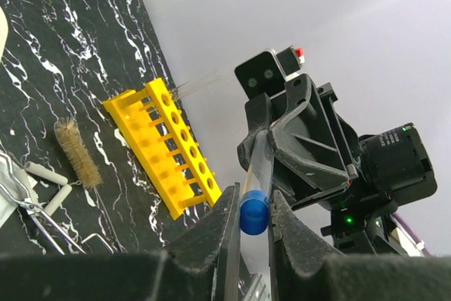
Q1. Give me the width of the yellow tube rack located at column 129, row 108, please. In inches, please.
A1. 3.9 inches

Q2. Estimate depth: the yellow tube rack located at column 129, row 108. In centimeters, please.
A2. 54.8 centimeters

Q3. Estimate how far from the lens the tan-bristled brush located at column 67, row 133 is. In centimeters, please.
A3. 41.1 centimeters

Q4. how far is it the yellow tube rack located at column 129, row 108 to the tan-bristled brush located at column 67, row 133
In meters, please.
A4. 0.148 meters

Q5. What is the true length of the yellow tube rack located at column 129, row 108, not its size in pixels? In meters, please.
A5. 0.222 meters

